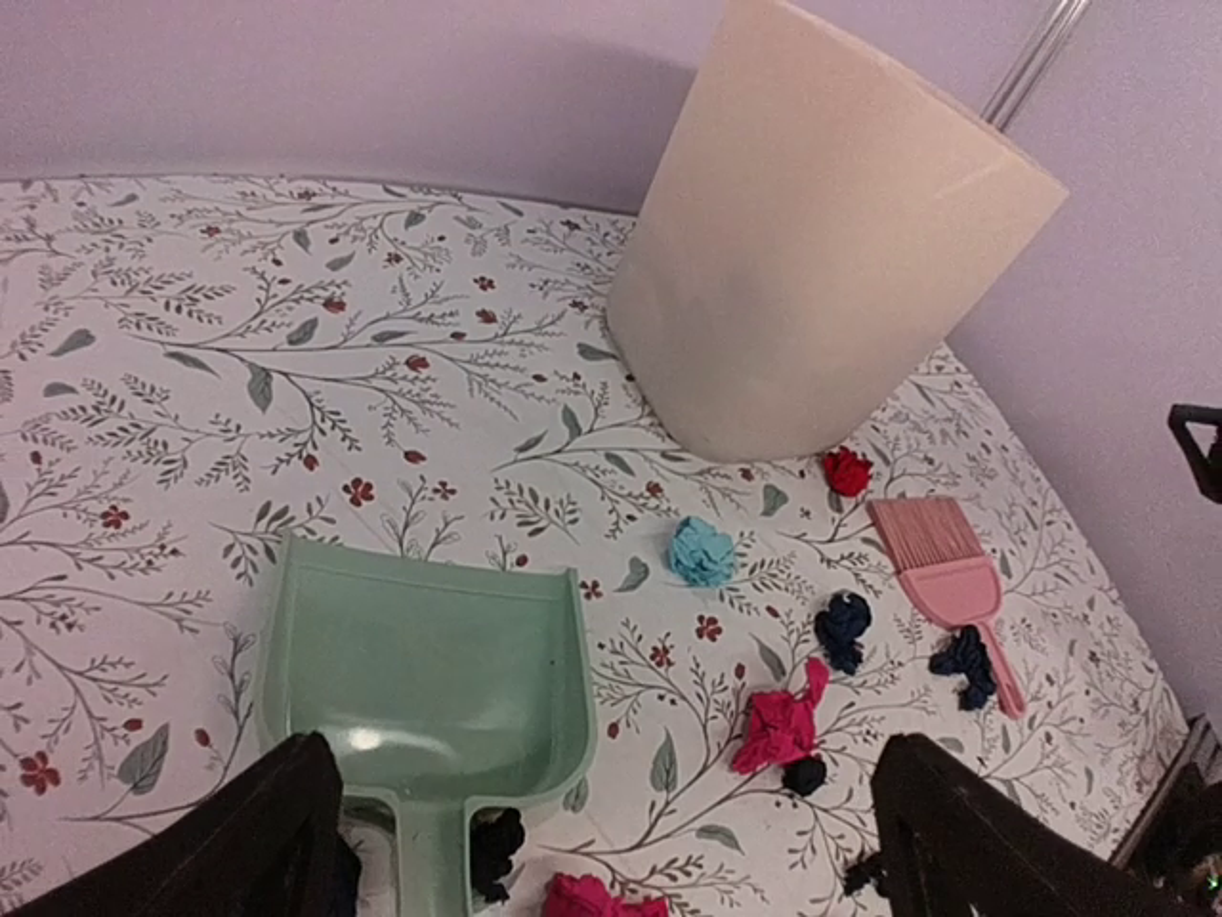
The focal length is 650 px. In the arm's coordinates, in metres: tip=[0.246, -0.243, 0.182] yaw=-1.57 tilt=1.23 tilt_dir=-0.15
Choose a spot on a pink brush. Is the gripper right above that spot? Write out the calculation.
Pink brush: pixel (948, 577)
Going straight down, the gripper lands at: (445, 862)
Error right in the image ~ 0.344 m
Error up in the image ~ 0.202 m
Image right, in the arm's axes = (cos(yaw), sin(yaw)) = (cos(-1.57), sin(-1.57)) = (0.001, -1.000)
Image up, in the arm's axes = (-sin(yaw), cos(yaw)) = (1.000, 0.001)
Move = error right * image right + error up * image up = 0.344 * (0.001, -1.000) + 0.202 * (1.000, 0.001) = (0.202, -0.344) m
Goal = tip + move = (0.246, -0.243) + (0.202, -0.344) = (0.448, -0.587) m
Length of the move = sqrt(0.202**2 + (-0.344)**2) = 0.399 m
Lined up (within 0.02 m)? 0.399 >= 0.02, so no
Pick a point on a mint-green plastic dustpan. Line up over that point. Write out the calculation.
Mint-green plastic dustpan: pixel (440, 677)
Going straight down, the gripper lands at: (445, 862)
Error right in the image ~ -0.006 m
Error up in the image ~ 0.085 m
Image right, in the arm's axes = (cos(yaw), sin(yaw)) = (cos(-1.57), sin(-1.57)) = (0.001, -1.000)
Image up, in the arm's axes = (-sin(yaw), cos(yaw)) = (1.000, 0.001)
Move = error right * image right + error up * image up = -0.006 * (0.001, -1.000) + 0.085 * (1.000, 0.001) = (0.085, 0.006) m
Goal = tip + move = (0.246, -0.243) + (0.085, 0.006) = (0.331, -0.237) m
Length of the move = sqrt(0.085**2 + 0.006**2) = 0.085 m
Lined up to begin with (within 0.02 m)? 0.085 >= 0.02, so no
